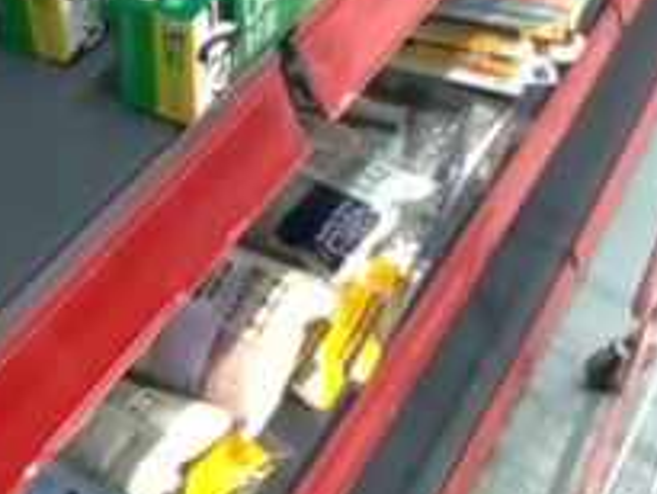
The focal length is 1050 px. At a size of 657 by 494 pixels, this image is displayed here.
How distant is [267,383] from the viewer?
2.502 feet

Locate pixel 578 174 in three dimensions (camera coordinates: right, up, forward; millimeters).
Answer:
(366, 109, 1618)

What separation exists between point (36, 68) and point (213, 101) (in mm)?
71

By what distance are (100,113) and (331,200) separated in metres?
0.466

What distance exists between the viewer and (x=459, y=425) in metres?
1.264

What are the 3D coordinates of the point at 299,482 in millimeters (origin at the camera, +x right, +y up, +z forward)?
(-22, -167, 756)

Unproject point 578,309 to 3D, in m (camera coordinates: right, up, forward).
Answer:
(0.356, -0.089, 1.577)

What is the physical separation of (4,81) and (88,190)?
0.241 feet

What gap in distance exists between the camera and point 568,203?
5.156 feet

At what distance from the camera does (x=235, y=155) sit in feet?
1.233

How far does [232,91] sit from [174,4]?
0.046 metres

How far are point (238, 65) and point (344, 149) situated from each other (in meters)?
0.549

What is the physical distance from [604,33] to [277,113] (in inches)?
35.85

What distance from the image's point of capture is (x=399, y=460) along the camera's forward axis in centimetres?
120.9

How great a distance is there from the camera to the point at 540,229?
1.515 meters

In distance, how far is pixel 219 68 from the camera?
1.170ft

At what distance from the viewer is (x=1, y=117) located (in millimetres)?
358

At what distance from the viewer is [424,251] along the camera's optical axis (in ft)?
3.054
